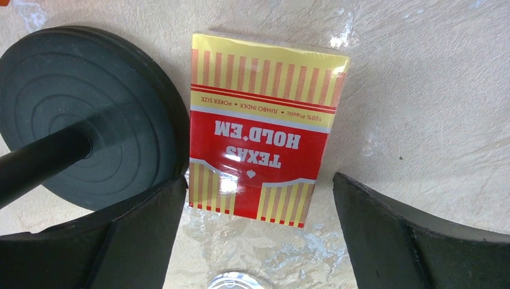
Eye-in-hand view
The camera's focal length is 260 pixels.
How far apart, point to point, are the red deck near (261, 123) and the mic stand near (90, 114)?
Roughly 9.0 cm.

is the red deck near (261, 123) over 13 cm wide
Return a boolean.
False

